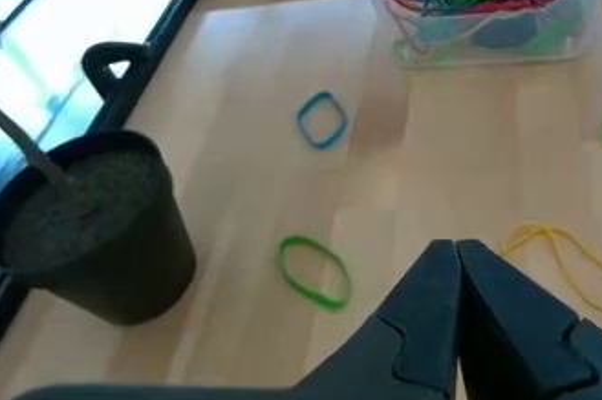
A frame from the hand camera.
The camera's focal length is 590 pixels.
Is the plant pot more than 8cm wide, edge to edge?
Answer:
yes
